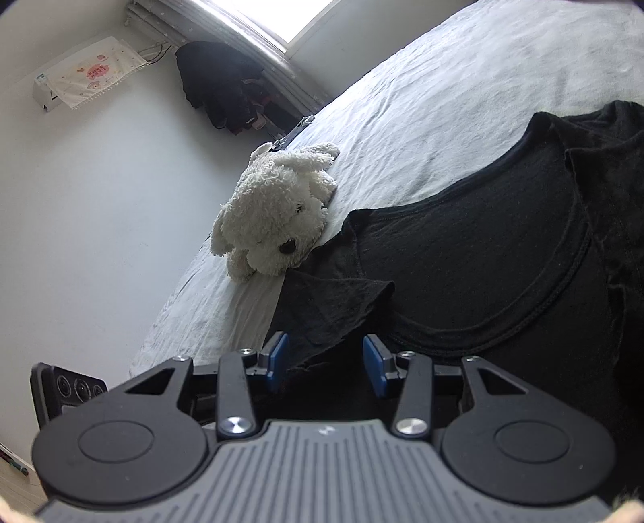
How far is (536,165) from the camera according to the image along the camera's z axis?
14.9cm

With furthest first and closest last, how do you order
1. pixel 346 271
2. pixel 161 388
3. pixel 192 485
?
1. pixel 346 271
2. pixel 161 388
3. pixel 192 485

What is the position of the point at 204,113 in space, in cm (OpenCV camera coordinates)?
(-98.0, -125.1, 208.4)

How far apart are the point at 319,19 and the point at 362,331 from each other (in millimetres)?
2377

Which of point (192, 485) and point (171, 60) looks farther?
point (171, 60)

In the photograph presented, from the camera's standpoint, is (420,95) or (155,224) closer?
(420,95)

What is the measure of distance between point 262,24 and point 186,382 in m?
2.770

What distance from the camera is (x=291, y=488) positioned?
0.134 feet

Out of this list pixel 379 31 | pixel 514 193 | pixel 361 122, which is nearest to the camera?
pixel 514 193

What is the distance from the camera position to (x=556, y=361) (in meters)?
0.087

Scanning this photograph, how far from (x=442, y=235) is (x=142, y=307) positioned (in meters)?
1.717

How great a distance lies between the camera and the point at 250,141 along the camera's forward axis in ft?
7.591

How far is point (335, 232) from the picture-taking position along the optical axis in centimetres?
33.0

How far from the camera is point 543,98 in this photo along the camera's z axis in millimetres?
176

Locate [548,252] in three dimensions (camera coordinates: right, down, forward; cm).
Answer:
(11.0, -0.7, 11.7)

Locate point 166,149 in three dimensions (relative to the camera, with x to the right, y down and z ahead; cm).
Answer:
(-112.4, -82.8, 179.8)

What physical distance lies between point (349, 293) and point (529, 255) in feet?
0.421

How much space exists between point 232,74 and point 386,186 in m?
2.194

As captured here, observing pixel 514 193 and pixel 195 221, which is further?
pixel 195 221

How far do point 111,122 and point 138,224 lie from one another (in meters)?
0.821

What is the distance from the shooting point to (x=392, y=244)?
0.729 feet

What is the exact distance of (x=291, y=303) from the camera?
0.882 ft

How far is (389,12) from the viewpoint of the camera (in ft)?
4.819
